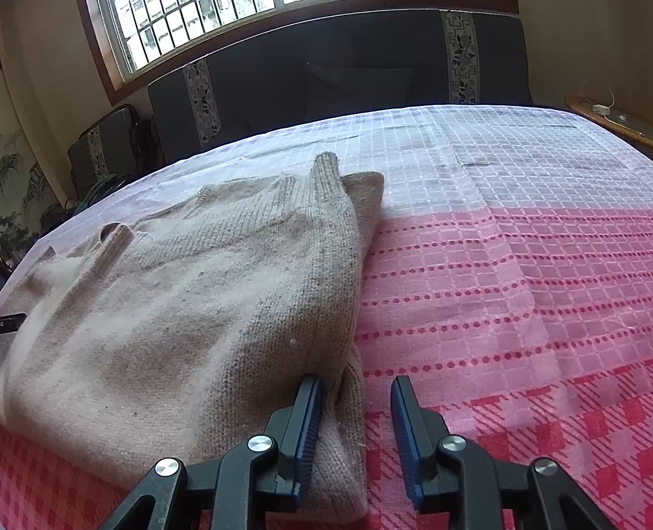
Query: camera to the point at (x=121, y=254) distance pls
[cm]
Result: 23.7 cm
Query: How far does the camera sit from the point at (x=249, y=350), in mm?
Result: 109 mm
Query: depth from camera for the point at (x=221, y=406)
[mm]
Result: 99 mm
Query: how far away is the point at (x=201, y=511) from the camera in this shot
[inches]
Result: 2.4 in
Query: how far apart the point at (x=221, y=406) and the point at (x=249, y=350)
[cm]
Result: 2.3 cm
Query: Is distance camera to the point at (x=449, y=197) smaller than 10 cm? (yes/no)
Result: No
